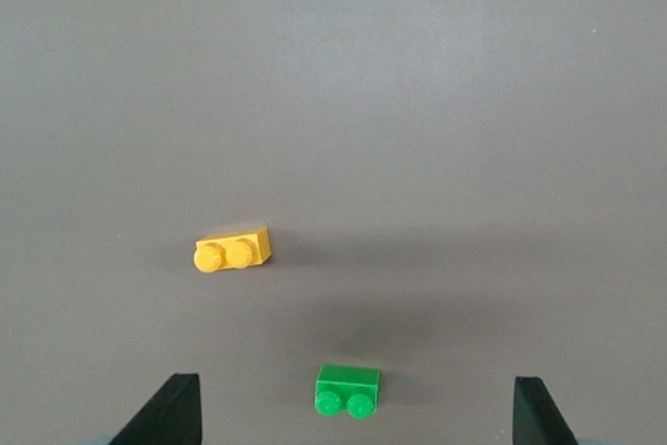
how long the green brick at (344, 388) in real life
Answer:
About 6.3 centimetres
Exceeds 9 centimetres in width: the green brick at (344, 388)?
Answer:
No
Does the yellow block at (238, 249) surpass 1 centimetre in width?
Answer:
Yes
Next: overall length of the yellow block at (238, 249).
Answer:
About 7.2 centimetres
how far apart the green brick at (344, 388) and the yellow block at (238, 249)
Answer:
About 17.4 centimetres
